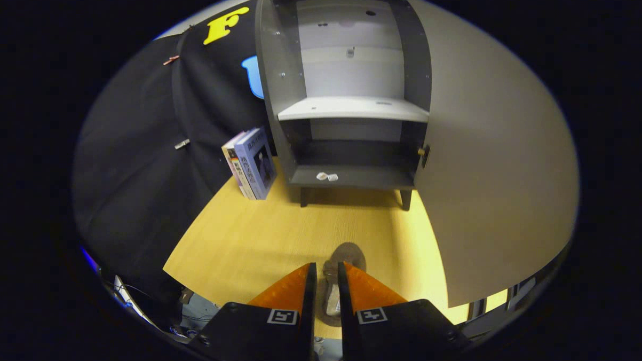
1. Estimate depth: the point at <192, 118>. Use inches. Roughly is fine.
27
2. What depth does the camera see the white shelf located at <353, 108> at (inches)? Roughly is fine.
14
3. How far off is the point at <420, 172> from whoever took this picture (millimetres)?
364
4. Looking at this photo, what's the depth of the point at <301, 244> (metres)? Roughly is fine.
0.42
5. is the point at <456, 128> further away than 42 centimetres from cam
No
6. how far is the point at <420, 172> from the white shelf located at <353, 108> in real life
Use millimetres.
228
